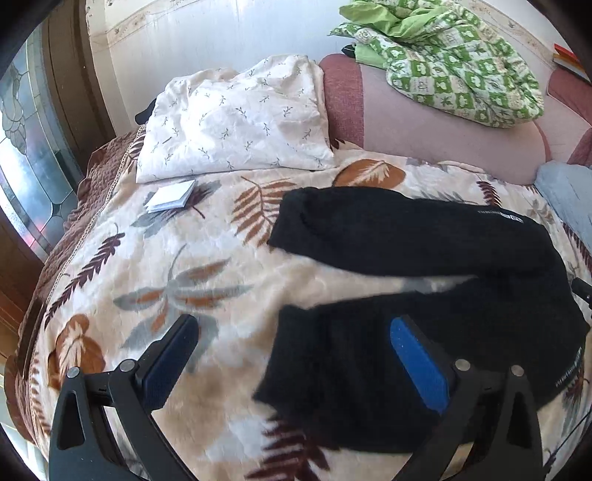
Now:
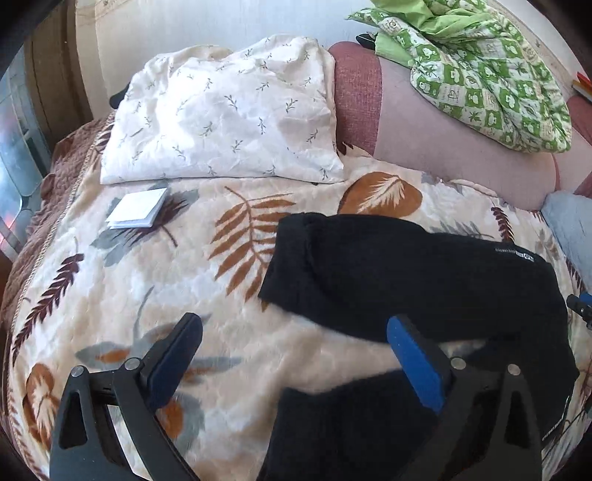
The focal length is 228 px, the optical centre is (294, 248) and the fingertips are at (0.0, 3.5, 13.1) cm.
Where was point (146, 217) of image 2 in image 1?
[179, 199]
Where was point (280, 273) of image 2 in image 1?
[283, 228]
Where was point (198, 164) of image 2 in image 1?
[219, 160]
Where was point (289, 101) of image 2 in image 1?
[285, 109]
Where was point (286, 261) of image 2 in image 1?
[287, 218]
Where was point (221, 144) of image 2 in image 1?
[236, 145]
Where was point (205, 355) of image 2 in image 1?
[224, 285]
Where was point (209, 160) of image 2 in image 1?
[227, 157]
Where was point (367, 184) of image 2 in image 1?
[356, 168]
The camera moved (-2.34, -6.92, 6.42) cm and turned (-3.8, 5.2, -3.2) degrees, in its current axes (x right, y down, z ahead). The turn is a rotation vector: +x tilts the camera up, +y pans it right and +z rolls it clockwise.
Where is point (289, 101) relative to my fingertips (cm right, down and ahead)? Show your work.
Match in image 1: (285, 109)
Lens distortion: too large to triangulate
Estimated depth ≈ 25.7 cm
Right of the camera ≈ -0.8 cm
Down from the camera ≈ -19.5 cm
From the fingertips = (right, down, depth) - fingertips = (-0.8, -19.5, 25.7) - (0.0, 3.5, 13.1) = (-0.8, -23.0, 12.6) cm
Would closing now pinch that exact spot? no
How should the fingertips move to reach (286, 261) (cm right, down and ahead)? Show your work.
Match in image 1: (287, 218)
Lens distortion: small
With the camera's turn undone = (287, 218) rotated by (3.8, -5.2, 3.2) degrees = (268, 201)
Disparity in y = 201 - 261 = -60 px
Pixels from centre = 201 - 248 = -47 px
Depth = (focal length · move down - pixels from centre · move ahead) / disparity = (228 · (-6.92) - (-47) · 6.42) / (-60) = (-1577.76 - (-301.74)) / (-60) = -1276.02 / (-60) = 21.3 cm
Right of the camera = (x - centre x) · depth / focal length = (286 - 294) · 21.3 / 228 = -0.7 cm
Down from the camera = (y - centre y) · depth / focal length = (261 - 248) · 21.3 / 228 = 1.2 cm
From the fingertips = (right, down, depth) - fingertips = (-0.7, 1.2, 21.3) - (0.0, 3.5, 13.1) = (-0.7, -2.3, 8.2) cm
Would closing now pinch that exact spot? no
